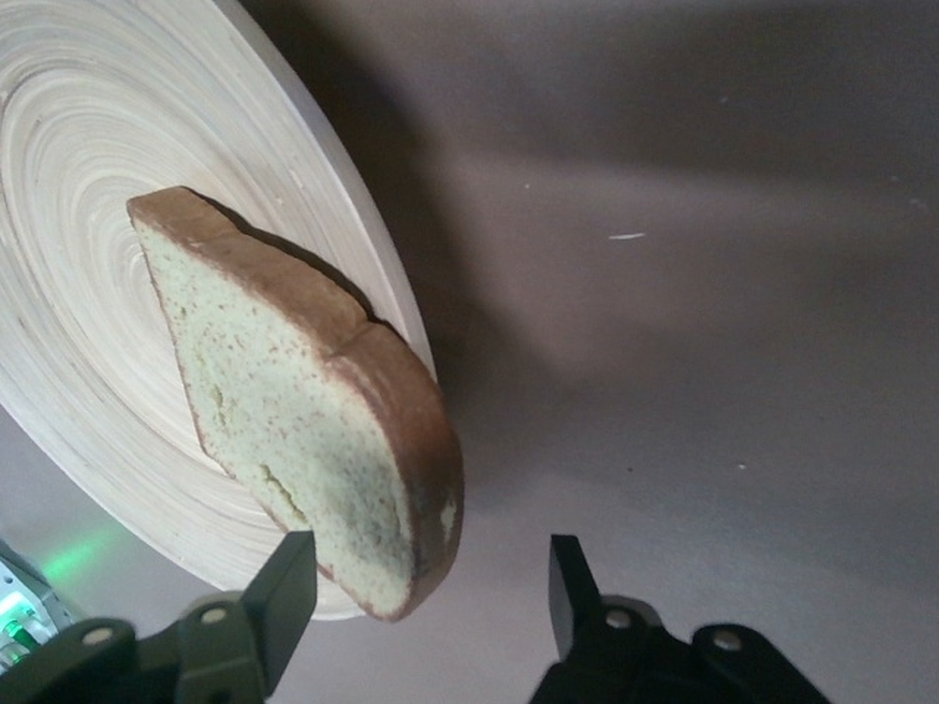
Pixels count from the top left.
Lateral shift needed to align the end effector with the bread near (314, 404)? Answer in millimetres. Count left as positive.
32
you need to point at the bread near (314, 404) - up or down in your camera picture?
up
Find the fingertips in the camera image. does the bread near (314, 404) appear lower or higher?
higher
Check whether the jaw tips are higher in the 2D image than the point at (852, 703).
yes
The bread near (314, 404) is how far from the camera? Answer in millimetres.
152
